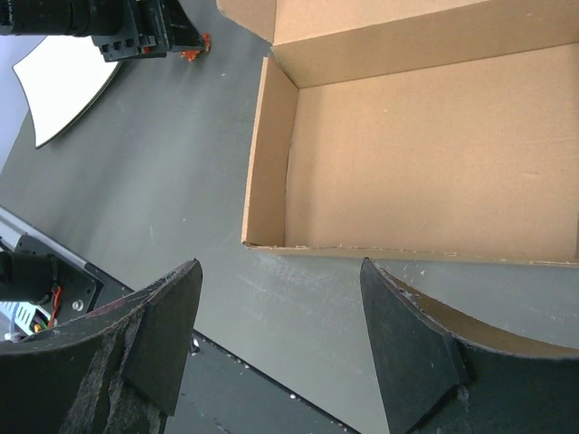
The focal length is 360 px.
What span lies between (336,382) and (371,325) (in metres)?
0.20

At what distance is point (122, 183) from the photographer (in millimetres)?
472

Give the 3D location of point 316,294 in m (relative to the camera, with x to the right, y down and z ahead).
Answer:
(0.025, 0.069, 0.328)

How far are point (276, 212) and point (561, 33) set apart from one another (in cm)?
27.2

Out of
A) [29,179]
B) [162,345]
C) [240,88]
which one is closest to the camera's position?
[162,345]

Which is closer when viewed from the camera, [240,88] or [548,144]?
[548,144]

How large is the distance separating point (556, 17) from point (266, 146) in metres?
0.24

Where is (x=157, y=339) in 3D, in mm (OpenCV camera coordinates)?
(-37, 33, 98)

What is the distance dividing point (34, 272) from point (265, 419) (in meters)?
0.35

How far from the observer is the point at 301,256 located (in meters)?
0.34

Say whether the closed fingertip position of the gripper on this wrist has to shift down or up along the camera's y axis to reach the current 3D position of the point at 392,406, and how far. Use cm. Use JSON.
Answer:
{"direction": "down", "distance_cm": 3.6}

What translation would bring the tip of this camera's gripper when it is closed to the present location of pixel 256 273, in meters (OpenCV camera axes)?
(-0.030, 0.034, 0.209)

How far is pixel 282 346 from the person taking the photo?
0.33m

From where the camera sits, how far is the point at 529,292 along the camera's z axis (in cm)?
25.9

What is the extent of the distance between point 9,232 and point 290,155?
497 mm

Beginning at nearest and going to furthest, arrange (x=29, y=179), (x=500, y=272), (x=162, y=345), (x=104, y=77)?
(x=162, y=345) < (x=500, y=272) < (x=104, y=77) < (x=29, y=179)

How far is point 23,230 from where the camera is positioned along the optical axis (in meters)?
0.55

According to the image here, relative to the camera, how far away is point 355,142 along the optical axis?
34.2 centimetres

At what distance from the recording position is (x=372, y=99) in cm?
34.4

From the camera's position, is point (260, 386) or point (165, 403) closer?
point (165, 403)

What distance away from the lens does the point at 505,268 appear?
0.881 feet

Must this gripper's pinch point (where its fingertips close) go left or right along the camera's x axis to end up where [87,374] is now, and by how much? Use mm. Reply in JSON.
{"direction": "left", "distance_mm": 33}

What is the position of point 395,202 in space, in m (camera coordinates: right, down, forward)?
(0.094, -0.015, 0.313)

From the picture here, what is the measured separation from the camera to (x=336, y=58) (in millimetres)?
333

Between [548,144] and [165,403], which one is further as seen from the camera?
[548,144]

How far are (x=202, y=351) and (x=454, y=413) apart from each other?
0.34 meters

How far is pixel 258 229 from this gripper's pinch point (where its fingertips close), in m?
0.17
